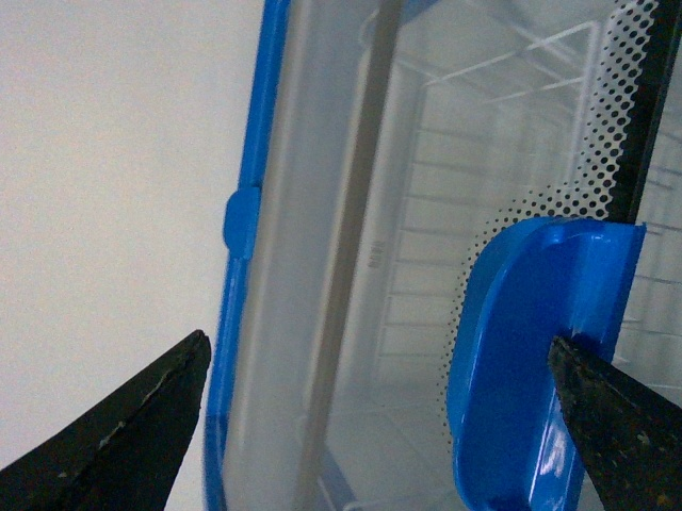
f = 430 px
(1) Nearer to camera: the spot at <567, 237>, or the spot at <655, 470>? Answer in a sentence.
Solution: The nearer to the camera, of the spot at <567, 237> and the spot at <655, 470>, is the spot at <655, 470>.
(2) Is the spot at <475, 360> nearer to the camera than the spot at <35, 459>, or the other way round? Answer in a sentence.
Solution: Between the spot at <35, 459> and the spot at <475, 360>, the one closer to the camera is the spot at <35, 459>.
(3) What's the depth to the spot at <648, 84> in centimeters? Answer in a sentence.
Solution: The distance between the lens and the spot at <648, 84> is 10.0 centimeters.
(4) Estimate the real-world distance between the spot at <567, 237> and the spot at <638, 38>. (Unit: centimeters) Answer in a sentence.
Solution: The 3D distance between the spot at <567, 237> and the spot at <638, 38> comes to 5.1 centimeters.
(5) Work out how far the spot at <128, 385> is from the camera's viewpoint. (Unit: centimeters) Answer in a sentence.
Solution: Relative to the camera, the spot at <128, 385> sits at a depth of 7.7 centimeters.
(6) What's the camera depth reading for the spot at <638, 38> in centimeters? Answer in a sentence.
Solution: In camera coordinates, the spot at <638, 38> has a depth of 10.2 centimeters.
(7) Next, the distance between the spot at <35, 459> and the spot at <648, 84>. (Unit: centimeters) Answer in a sentence.
Solution: As the crow flies, the spot at <35, 459> to the spot at <648, 84> is 14.2 centimeters.
